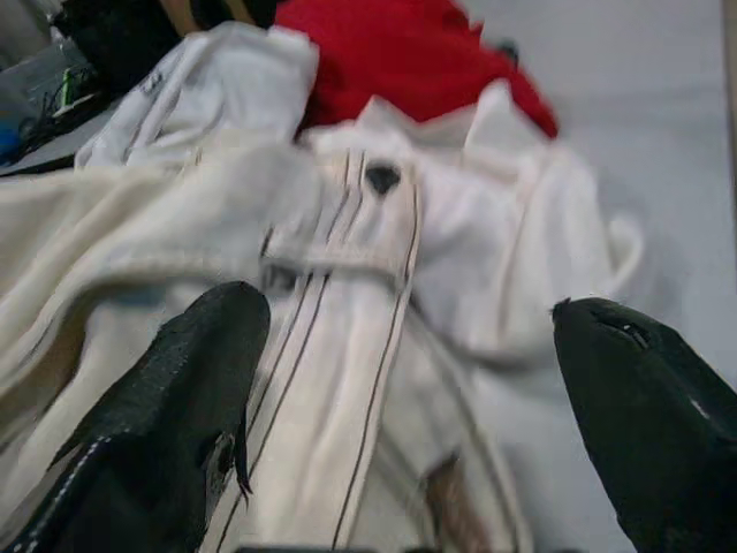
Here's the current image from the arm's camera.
**what's the real distance the surface at x=462, y=84 to the surface at x=77, y=287**
243 mm

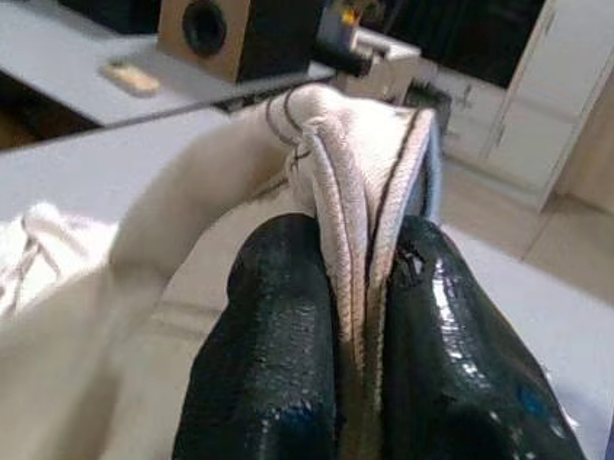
**what's the real distance the surface at x=192, y=32 to the surface at x=345, y=210**
1131 mm

